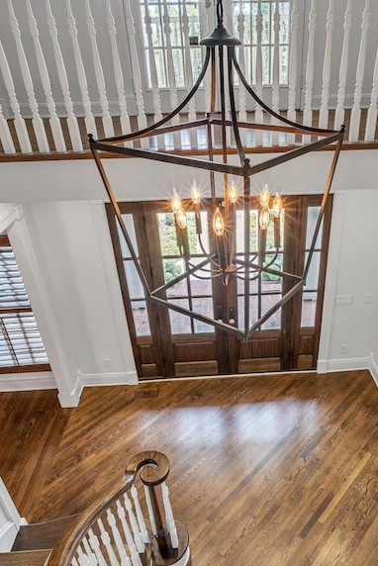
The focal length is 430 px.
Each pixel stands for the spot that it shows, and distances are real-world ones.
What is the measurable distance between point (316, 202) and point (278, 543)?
9.60ft

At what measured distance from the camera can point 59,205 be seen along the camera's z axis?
13.5ft

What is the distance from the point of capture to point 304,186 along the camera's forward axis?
260 centimetres

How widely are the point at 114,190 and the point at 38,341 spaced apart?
9.23 feet

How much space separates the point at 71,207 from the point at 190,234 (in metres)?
1.21

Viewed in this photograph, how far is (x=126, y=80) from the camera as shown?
3.54 m

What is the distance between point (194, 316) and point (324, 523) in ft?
8.66

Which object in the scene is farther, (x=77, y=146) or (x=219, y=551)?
(x=219, y=551)

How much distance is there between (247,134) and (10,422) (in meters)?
3.77

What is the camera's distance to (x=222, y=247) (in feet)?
4.72

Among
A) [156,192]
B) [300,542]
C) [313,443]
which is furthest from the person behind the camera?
[313,443]

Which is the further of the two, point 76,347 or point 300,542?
point 76,347

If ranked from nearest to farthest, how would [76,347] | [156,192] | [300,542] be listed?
[156,192] → [300,542] → [76,347]

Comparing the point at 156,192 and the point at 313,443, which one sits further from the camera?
the point at 313,443

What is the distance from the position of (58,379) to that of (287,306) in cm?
247

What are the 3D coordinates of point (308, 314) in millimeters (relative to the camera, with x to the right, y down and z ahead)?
(1313, 342, 4593)

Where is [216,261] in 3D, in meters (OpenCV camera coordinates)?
(0.11, -0.08, 1.72)

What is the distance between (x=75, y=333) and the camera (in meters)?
4.68

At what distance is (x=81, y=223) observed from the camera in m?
4.18

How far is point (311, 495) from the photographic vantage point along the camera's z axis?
3.48 meters

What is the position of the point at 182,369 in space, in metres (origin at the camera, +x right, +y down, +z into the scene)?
(-0.06, 0.97, 4.88)

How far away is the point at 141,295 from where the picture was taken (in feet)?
14.8

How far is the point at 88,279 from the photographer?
174 inches
